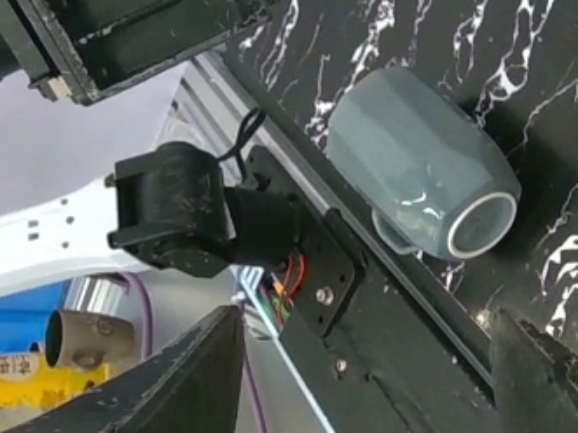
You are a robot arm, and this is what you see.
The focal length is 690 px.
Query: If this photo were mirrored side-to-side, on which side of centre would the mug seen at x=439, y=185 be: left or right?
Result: Left.
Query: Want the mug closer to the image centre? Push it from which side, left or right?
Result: Right.
